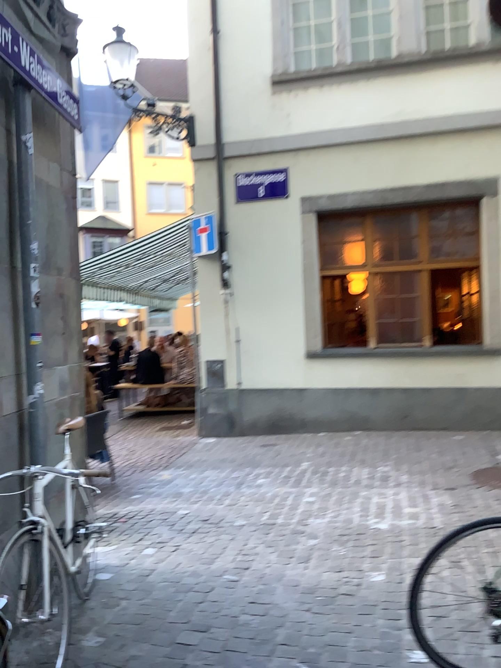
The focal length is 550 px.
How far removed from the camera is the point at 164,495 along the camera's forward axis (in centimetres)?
498

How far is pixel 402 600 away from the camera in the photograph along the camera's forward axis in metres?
2.80

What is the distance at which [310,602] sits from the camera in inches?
110

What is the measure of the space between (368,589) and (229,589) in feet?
2.40

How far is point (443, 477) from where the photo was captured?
4965 millimetres

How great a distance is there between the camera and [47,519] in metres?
2.24

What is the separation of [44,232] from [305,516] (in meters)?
2.73

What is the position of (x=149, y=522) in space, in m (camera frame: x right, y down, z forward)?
(-0.77, 1.49, 4.24)

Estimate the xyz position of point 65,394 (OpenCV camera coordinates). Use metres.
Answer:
(-1.06, 0.39, 3.18)

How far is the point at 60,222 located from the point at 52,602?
2.06 m

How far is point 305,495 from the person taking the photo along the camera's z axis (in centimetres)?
472

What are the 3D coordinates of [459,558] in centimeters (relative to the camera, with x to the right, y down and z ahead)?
(121, 133, 319)

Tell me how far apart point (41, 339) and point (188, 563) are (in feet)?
5.23

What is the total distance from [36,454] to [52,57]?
2279 millimetres

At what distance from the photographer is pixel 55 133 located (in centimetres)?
321

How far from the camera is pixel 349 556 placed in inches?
132

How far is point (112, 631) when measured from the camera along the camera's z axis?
2.59 meters
